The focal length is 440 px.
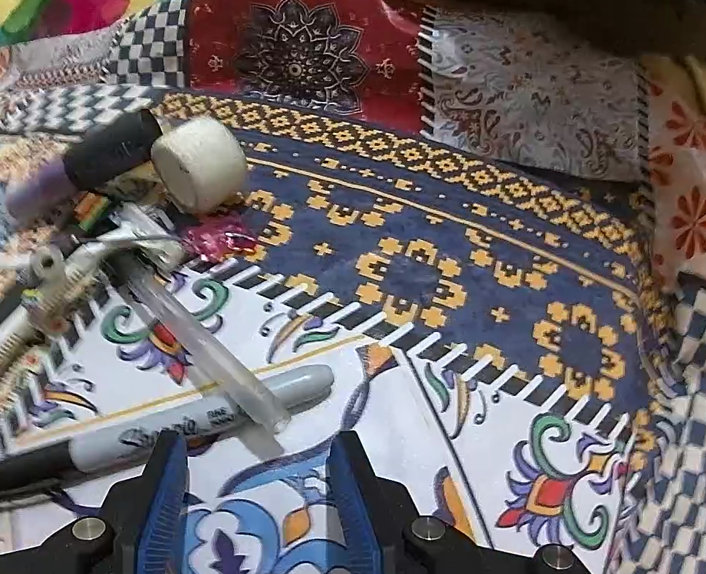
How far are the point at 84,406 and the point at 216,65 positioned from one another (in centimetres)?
30.2

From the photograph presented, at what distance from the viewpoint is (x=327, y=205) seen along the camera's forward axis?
18.6 centimetres

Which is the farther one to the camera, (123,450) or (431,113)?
(431,113)

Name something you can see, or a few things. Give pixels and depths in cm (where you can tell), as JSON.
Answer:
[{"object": "pink foil scrap", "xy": [223, 242], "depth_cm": 17.0}, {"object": "clear tube", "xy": [212, 350]}, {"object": "grey marker", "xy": [169, 425]}, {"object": "white tape roll", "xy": [201, 163], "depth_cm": 15.9}]

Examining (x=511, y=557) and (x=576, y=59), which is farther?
(x=576, y=59)

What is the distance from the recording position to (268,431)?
126mm

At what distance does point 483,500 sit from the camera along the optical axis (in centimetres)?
11.8

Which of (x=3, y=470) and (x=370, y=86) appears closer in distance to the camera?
(x=3, y=470)

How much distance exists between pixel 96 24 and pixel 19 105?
0.682 feet

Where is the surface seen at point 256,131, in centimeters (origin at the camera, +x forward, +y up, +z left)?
(21.8, 8.2, 4.7)

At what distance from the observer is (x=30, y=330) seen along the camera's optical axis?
0.133m

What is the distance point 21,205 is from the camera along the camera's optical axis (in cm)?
16.5

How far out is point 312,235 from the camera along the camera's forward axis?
174 millimetres

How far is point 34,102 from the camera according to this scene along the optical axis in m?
0.266

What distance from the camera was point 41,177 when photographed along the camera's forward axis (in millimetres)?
161

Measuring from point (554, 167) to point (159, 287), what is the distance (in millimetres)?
238

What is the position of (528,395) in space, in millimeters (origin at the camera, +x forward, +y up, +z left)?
(139, -34, -61)

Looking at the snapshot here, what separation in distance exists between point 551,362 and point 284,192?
0.128 metres
